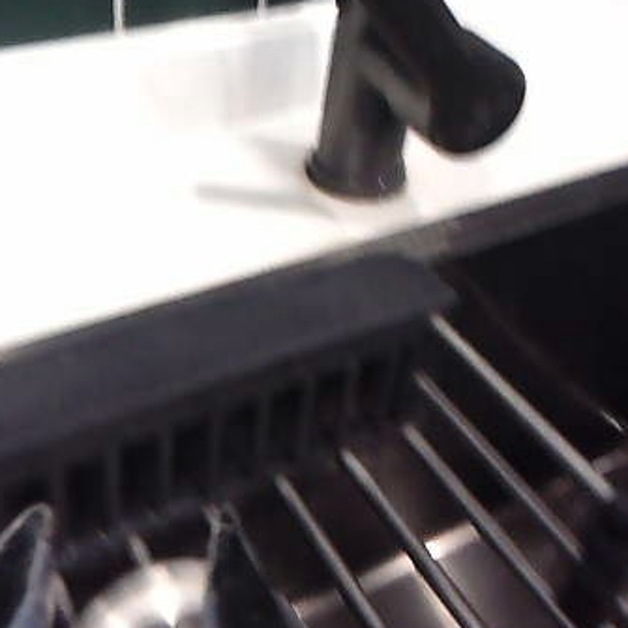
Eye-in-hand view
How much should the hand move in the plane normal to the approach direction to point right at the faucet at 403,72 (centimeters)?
8.0 right and 3.6 down
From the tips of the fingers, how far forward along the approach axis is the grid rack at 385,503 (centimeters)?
17.3
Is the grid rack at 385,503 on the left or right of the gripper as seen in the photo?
right
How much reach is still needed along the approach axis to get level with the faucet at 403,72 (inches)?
9.8
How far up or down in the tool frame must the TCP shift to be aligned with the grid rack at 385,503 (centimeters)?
18.7 down
